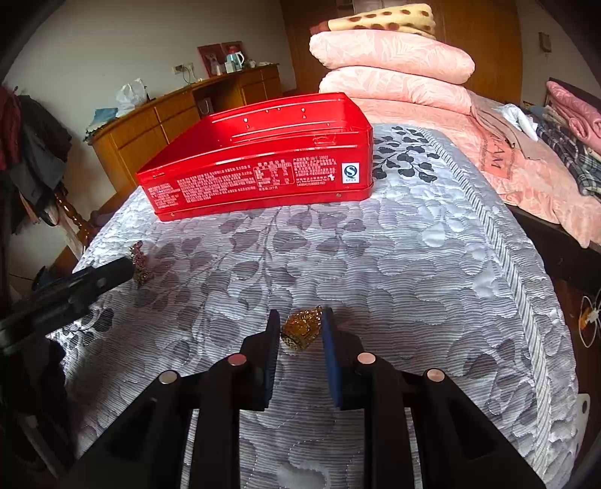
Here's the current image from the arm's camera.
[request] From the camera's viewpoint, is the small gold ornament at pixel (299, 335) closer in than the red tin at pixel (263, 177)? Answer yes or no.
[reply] yes
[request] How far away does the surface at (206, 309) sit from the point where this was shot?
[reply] 6.0 in
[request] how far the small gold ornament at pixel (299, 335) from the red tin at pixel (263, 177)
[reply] 5.5 in
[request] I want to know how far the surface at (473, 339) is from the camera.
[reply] 4.1 in
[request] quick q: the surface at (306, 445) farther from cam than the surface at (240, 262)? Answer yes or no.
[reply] no
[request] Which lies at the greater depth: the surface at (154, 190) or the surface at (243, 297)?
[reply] the surface at (154, 190)
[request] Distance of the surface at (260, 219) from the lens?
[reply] 8.3 in
